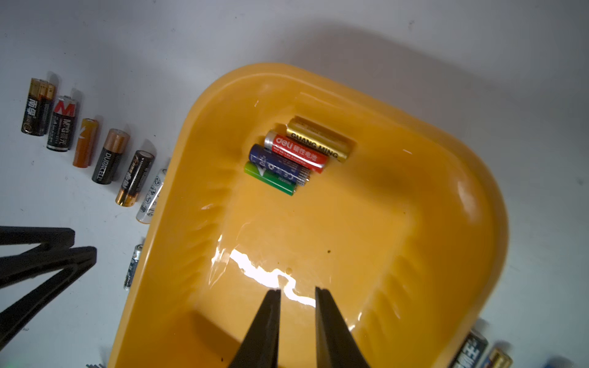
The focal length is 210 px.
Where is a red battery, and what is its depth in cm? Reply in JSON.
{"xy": [283, 146], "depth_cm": 14.8}
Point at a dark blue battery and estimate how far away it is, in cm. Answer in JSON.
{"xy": [295, 173], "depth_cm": 14.9}
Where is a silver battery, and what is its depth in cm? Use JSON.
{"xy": [144, 216], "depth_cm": 18.7}
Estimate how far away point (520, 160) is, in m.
0.138
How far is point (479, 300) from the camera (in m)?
0.091
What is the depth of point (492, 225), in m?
0.088
